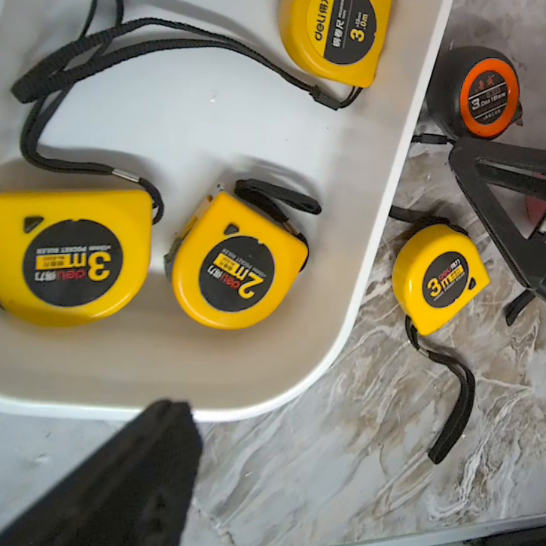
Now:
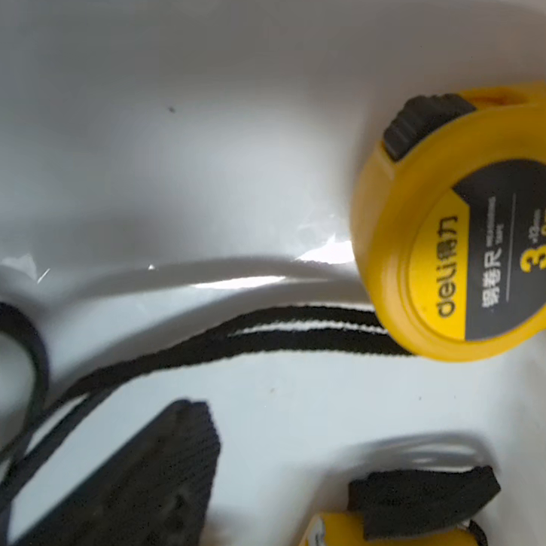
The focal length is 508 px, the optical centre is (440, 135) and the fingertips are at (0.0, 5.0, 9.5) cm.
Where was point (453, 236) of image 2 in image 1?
[326, 4]
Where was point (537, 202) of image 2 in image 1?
[360, 9]
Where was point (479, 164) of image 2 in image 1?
out of view
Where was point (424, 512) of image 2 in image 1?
[276, 204]
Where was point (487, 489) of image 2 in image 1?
[313, 209]
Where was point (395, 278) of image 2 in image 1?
[303, 5]
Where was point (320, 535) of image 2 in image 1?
[214, 198]
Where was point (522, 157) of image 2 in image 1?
out of view
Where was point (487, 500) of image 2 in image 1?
[312, 213]
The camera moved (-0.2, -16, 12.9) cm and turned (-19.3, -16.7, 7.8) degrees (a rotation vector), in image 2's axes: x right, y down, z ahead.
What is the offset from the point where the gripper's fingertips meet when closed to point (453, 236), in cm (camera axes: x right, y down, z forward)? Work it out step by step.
Match in image 1: (326, 4)
Lens distortion: small
With the camera's turn undone = (326, 4) rotated by (19.3, 16.7, -7.8) degrees = (440, -188)
Shift in y = -188 - 236 = -424 px
Pixels from centre = -188 - 135 = -323 px
Depth = (focal length × move down - pixels from centre × move ahead) / shift = (508 × (-16) - (-323) × 12.9) / (-424) = (-8128 - (-4166.7)) / (-424) = -3961.3 / (-424) = 9.3 cm
Right of the camera ≈ 0.2 cm
Down from the camera ≈ 1.7 cm
From the fingertips = (right, down, depth) - fingertips = (0.2, 1.7, 9.3) - (0.0, 5.0, 9.5) = (0.2, -3.3, -0.2) cm
Between the fingers? no
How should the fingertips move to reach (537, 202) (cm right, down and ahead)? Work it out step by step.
Match in image 1: (360, 9)
Lens distortion: small
With the camera's turn undone = (360, 9) rotated by (19.3, 16.7, -7.8) degrees = (477, -192)
Shift in y = -192 - 202 = -394 px
Pixels from centre = -192 - 135 = -327 px
Depth = (focal length × move down - pixels from centre × move ahead) / shift = (508 × (-16) - (-327) × 12.9) / (-394) = (-8128 - (-4218.3)) / (-394) = -3909.7 / (-394) = 9.9 cm
Right of the camera = (x - centre x) × depth / focal length = (537 - 440) × 9.9 / 508 = 1.9 cm
Down from the camera = (y - centre y) × depth / focal length = (202 - 135) × 9.9 / 508 = 1.3 cm
From the fingertips = (right, down, depth) - fingertips = (1.9, 1.3, 9.9) - (0.0, 5.0, 9.5) = (1.9, -3.7, 0.4) cm
Between the fingers? no
